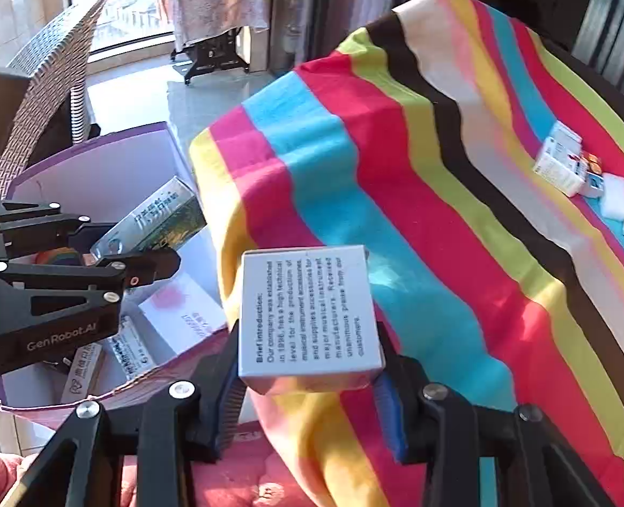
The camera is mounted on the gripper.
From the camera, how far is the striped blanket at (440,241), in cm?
25 cm.
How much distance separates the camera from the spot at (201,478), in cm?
17 cm.
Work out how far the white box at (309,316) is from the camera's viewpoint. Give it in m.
0.10 m.
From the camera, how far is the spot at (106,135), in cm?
35 cm.
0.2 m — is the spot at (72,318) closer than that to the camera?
Yes.
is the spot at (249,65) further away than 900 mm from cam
Yes.
